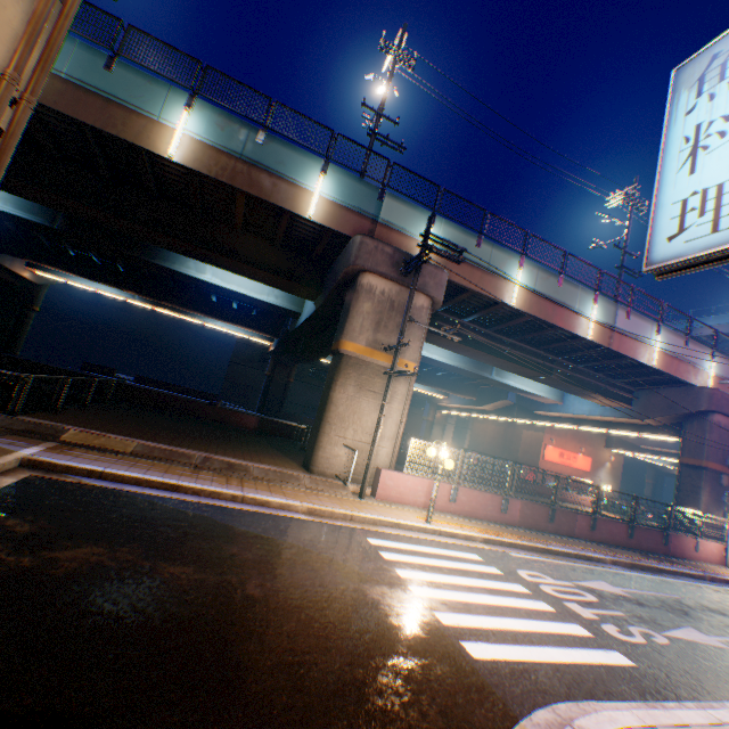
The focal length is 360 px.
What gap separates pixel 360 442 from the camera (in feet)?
44.5

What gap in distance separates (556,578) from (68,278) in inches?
1619

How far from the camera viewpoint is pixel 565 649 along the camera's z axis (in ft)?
18.6

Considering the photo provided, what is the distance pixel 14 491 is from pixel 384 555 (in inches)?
267

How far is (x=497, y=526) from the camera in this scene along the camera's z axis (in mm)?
12922

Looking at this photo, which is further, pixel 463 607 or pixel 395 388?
pixel 395 388

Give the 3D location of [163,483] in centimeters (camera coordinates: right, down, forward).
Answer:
(-449, 266, 815)

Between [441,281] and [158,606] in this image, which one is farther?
[441,281]

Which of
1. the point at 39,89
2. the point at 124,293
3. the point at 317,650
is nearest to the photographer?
the point at 317,650

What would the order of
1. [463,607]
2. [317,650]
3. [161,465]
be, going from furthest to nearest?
[161,465]
[463,607]
[317,650]

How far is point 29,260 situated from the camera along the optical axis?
28.4 metres

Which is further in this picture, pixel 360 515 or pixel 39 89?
pixel 360 515

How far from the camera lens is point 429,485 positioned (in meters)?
12.8

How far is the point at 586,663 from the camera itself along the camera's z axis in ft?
17.7

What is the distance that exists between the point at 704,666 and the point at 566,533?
28.9ft

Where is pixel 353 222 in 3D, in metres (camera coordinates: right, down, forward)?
(-0.44, -5.73, 14.72)

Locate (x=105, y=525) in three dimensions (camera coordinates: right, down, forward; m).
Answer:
(-4.10, 2.55, 5.77)

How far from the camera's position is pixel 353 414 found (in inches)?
533

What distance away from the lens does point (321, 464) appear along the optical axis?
13.0 m

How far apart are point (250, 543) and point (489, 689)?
4217mm

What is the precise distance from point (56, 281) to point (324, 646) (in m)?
46.3

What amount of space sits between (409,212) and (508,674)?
15132mm

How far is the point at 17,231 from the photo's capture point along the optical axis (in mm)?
26641
